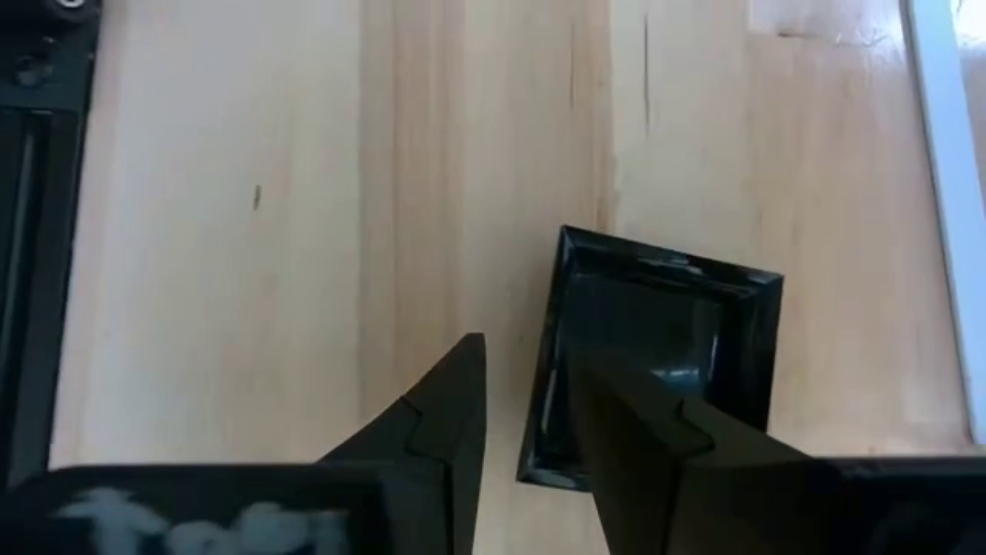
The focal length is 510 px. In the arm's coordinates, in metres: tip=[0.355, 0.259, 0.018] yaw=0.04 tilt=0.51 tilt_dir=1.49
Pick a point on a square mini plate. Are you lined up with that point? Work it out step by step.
Square mini plate: at (677, 322)
Going straight down, the gripper lands at: (528, 358)
Offset right in the picture ≈ 0.039 m
Offset up in the picture ≈ 0.009 m
Picture right, in the arm's axes = (cos(yaw), sin(yaw)) = (cos(0.04), sin(0.04)) = (0.999, 0.040)
Picture up, in the arm's axes = (-sin(yaw), cos(yaw)) = (-0.040, 0.999)
Move = offset right × picture right + offset up × picture up = 0.039 × (0.999, 0.040) + 0.009 × (-0.040, 0.999) = (0.039, 0.011) m
Goal = tip + move = (0.355, 0.259) + (0.039, 0.011) = (0.394, 0.270) m
Distance to move = √(0.039² + 0.011²) = 0.041 m
Lined up (within 0.02 m)? 0.041 ≥ 0.02, so no
